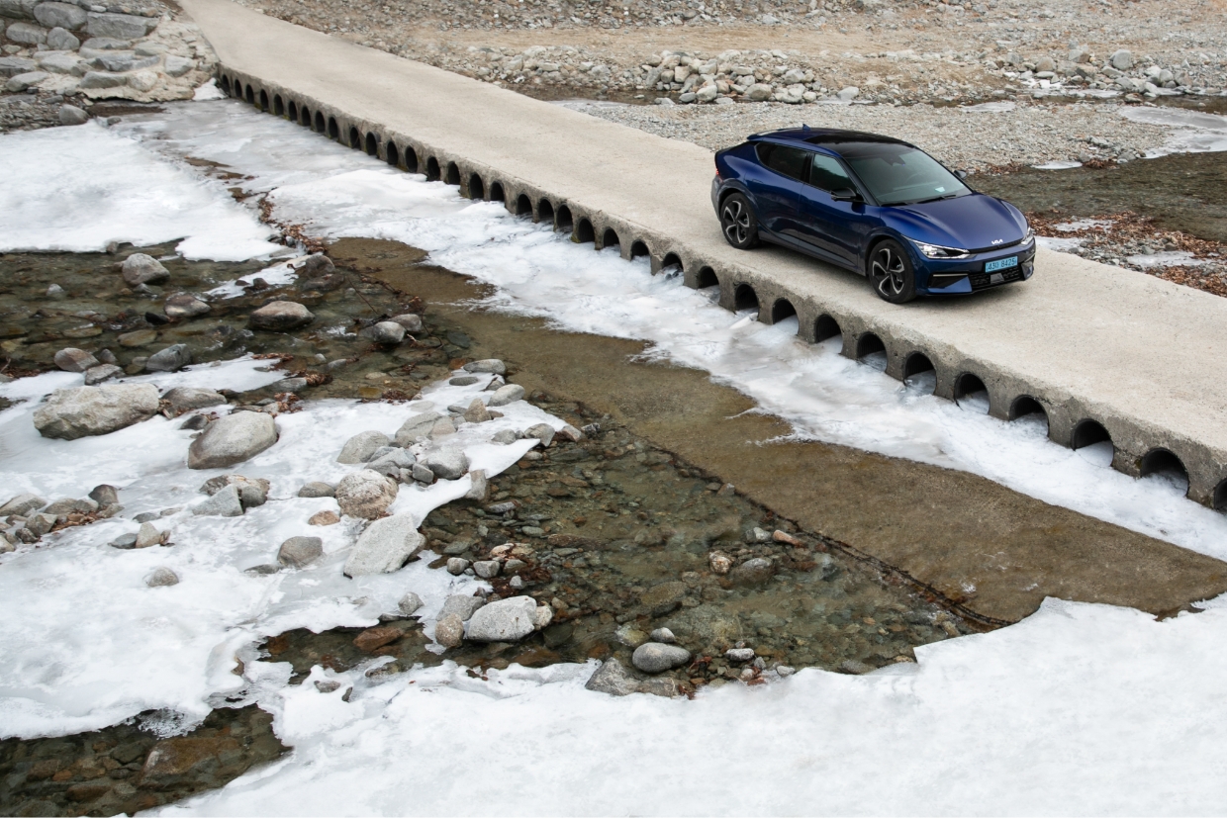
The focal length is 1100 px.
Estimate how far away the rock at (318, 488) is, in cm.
1013.3
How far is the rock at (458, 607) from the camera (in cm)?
848.4
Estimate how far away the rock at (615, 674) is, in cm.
768.0
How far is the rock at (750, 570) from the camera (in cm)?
891.4
